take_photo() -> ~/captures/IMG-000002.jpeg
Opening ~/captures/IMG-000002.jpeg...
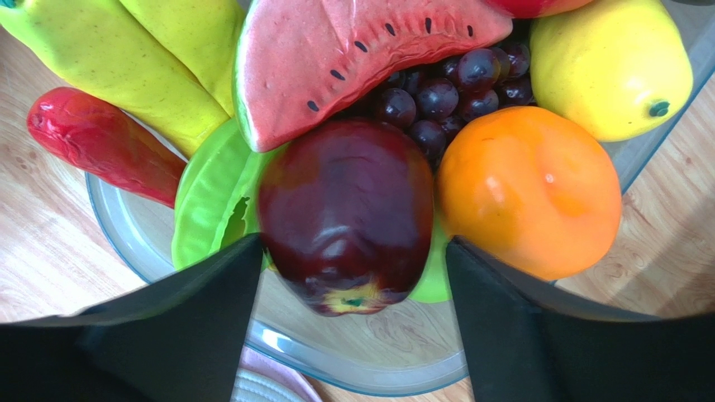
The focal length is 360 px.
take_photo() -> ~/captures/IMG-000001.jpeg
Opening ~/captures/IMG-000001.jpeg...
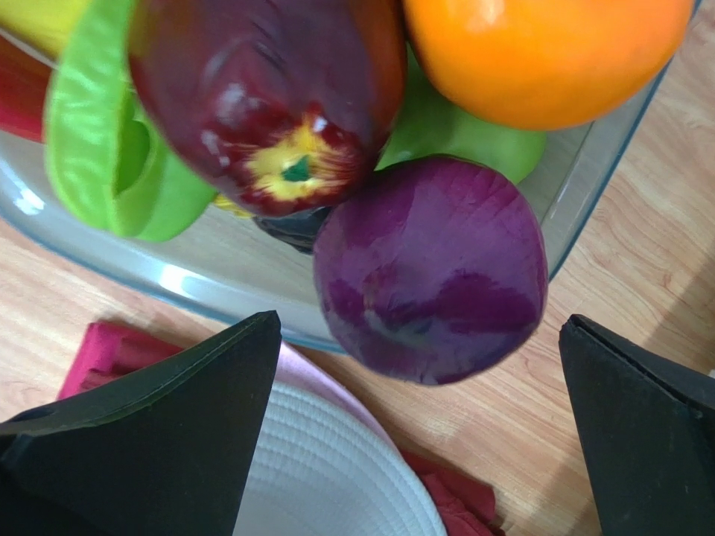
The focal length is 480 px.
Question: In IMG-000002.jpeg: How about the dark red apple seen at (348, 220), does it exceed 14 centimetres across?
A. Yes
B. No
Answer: B. No

